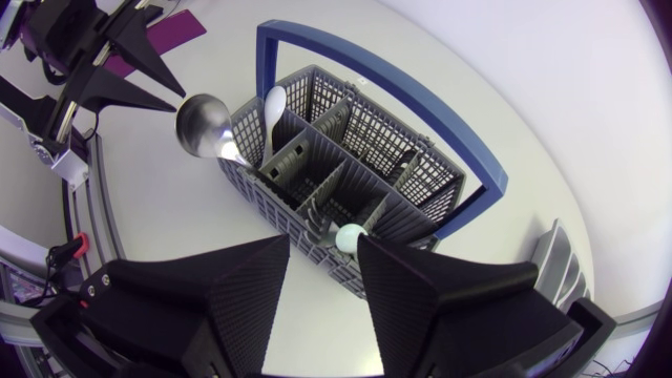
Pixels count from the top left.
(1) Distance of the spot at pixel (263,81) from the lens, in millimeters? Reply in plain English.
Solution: The spot at pixel (263,81) appears at a camera distance of 212 millimeters.
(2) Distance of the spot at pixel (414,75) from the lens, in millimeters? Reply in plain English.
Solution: The spot at pixel (414,75) appears at a camera distance of 468 millimeters.
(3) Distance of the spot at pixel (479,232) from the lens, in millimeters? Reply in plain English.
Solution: The spot at pixel (479,232) appears at a camera distance of 324 millimeters.
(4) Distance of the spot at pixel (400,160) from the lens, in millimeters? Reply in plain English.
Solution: The spot at pixel (400,160) appears at a camera distance of 256 millimeters.
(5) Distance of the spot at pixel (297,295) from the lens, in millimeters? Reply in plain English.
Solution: The spot at pixel (297,295) appears at a camera distance of 261 millimeters.
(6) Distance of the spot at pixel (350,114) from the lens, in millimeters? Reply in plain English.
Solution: The spot at pixel (350,114) appears at a camera distance of 278 millimeters.
